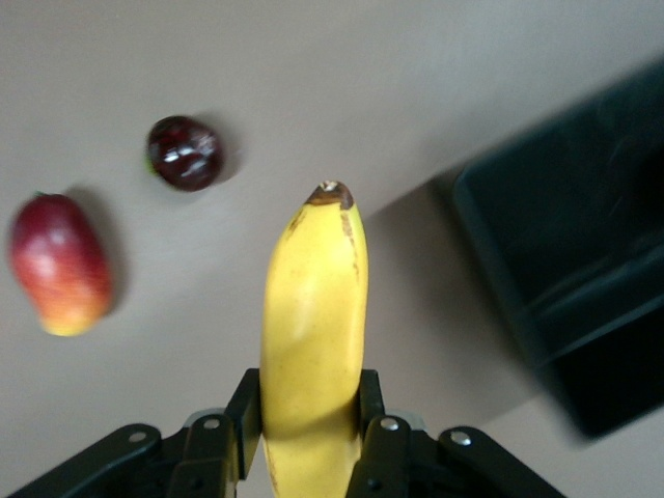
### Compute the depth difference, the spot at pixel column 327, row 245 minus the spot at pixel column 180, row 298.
-251 mm.

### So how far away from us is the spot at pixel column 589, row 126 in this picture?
367 mm.

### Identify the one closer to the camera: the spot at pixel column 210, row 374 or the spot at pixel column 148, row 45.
The spot at pixel column 148, row 45.

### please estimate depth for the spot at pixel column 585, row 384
364 mm.

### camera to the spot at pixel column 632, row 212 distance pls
385 mm.

